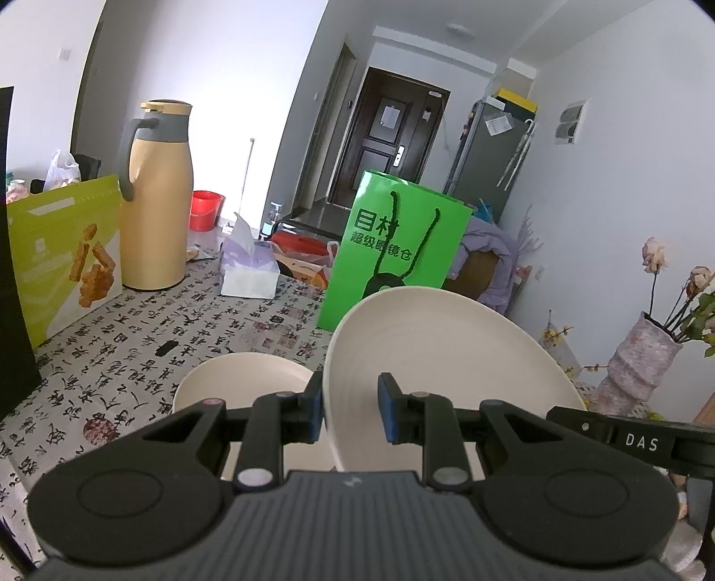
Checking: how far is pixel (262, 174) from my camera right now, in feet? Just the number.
8.7

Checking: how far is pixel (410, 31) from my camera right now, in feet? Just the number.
11.0

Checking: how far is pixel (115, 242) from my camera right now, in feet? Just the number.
1.4

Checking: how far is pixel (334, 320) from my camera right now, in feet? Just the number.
1.9

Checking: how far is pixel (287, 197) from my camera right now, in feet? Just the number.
10.8

